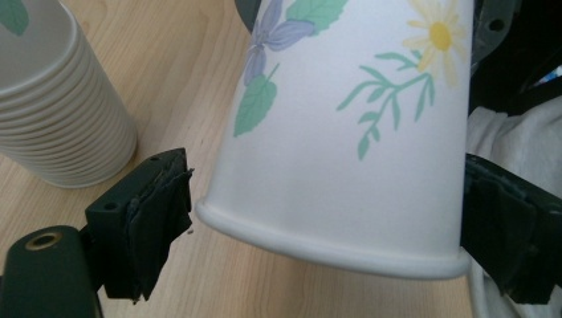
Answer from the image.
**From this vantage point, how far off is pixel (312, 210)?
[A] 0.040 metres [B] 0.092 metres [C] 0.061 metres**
C

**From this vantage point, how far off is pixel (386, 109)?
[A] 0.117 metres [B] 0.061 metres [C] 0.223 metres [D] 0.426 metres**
B

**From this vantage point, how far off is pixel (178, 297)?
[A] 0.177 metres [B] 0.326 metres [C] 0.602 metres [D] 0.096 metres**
A

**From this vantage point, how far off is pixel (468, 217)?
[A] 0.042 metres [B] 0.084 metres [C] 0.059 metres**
B

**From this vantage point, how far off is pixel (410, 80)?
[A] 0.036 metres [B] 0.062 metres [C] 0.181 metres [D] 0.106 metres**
B

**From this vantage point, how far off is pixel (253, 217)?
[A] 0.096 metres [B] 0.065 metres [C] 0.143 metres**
B

